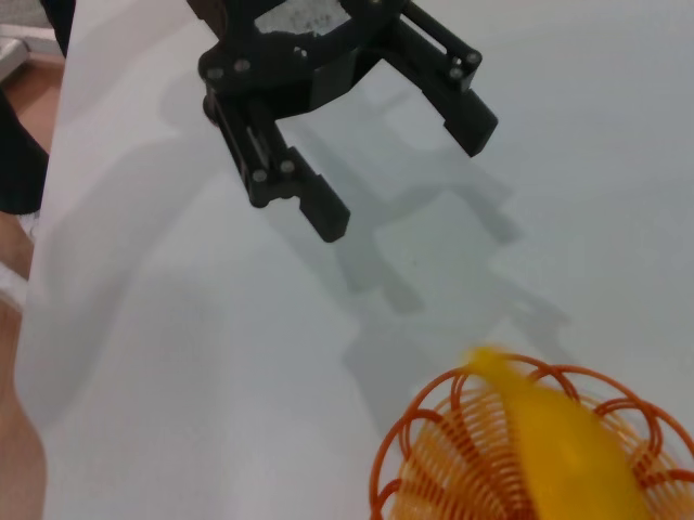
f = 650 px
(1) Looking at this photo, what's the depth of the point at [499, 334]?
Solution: 31.5 cm
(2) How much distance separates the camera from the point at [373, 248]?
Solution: 35.6 cm
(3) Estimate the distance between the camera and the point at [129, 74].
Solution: 47.8 cm
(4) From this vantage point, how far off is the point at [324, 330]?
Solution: 32.8 cm
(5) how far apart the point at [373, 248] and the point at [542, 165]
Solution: 11.1 cm
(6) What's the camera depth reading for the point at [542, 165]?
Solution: 37.7 cm
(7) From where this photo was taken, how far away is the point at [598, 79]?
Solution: 41.6 cm
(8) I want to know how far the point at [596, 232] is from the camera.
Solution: 34.4 cm
